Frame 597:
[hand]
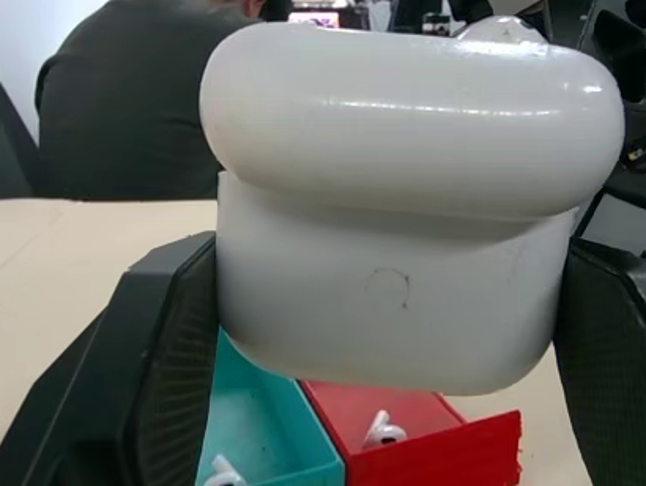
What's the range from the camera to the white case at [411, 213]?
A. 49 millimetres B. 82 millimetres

B

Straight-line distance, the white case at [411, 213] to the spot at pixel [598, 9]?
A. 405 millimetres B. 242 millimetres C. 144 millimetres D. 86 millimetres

D

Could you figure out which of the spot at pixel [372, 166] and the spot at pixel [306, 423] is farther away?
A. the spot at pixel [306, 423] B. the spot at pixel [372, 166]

A

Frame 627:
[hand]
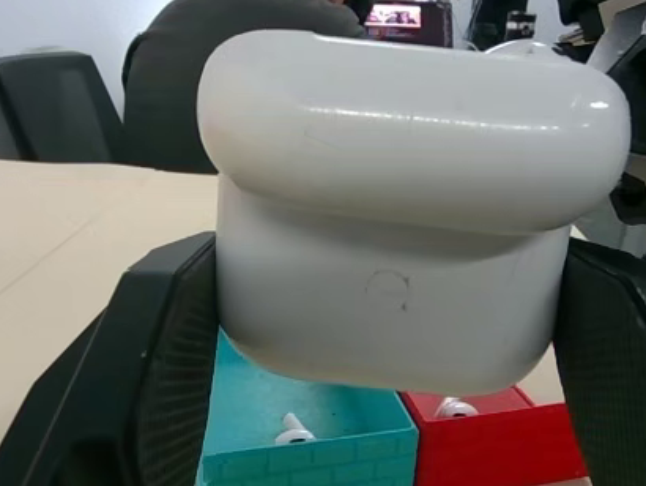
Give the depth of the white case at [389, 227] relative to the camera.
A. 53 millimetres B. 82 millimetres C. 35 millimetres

B

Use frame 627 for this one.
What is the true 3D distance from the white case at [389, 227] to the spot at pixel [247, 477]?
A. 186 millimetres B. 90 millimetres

A

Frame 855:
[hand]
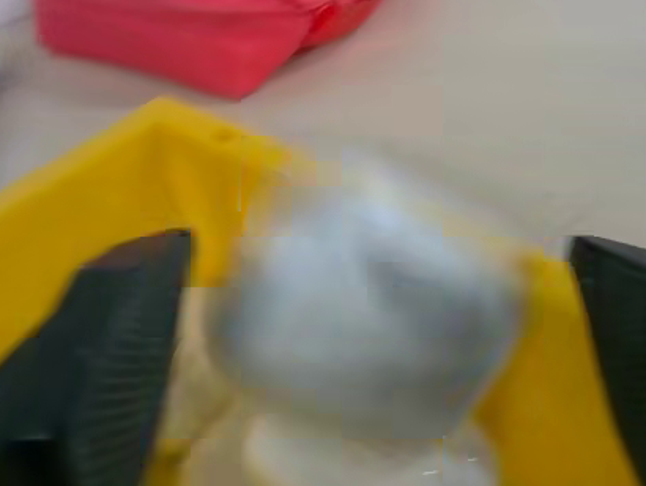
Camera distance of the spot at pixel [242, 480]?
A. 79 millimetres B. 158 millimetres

B

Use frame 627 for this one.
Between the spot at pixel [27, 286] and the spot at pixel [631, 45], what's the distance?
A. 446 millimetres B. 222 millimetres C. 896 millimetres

A

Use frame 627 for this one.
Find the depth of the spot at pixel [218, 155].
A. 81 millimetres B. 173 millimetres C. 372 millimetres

A

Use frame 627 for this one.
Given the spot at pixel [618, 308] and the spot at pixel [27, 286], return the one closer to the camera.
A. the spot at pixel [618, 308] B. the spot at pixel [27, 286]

A

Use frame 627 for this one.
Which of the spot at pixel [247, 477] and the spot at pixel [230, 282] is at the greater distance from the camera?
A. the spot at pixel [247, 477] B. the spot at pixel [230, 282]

A

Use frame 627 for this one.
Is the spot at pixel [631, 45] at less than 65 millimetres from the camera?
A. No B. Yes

A

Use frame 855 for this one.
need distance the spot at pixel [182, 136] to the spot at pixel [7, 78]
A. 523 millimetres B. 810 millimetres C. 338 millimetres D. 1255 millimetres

C

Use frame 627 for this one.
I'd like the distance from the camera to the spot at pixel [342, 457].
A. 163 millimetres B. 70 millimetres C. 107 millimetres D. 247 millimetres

D

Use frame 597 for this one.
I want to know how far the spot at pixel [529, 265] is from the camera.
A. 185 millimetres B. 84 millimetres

B

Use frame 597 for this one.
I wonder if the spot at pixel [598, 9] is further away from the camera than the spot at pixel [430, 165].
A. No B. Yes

B

